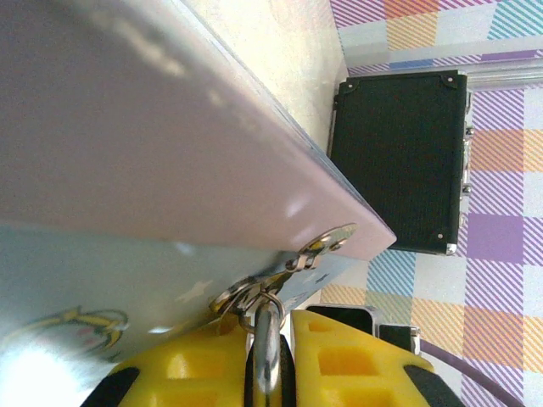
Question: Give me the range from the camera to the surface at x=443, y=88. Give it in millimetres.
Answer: The surface at x=443, y=88 sits about 533 mm away.

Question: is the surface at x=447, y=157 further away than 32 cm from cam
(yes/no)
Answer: yes

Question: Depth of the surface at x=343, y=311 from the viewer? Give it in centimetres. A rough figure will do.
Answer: I'd say 19 cm.

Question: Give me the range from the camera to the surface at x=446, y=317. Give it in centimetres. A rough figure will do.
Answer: It's about 61 cm away.

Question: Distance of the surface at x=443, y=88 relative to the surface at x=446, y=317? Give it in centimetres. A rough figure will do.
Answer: Roughly 41 cm in a straight line.

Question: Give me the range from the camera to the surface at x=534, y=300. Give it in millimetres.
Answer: Around 567 mm.

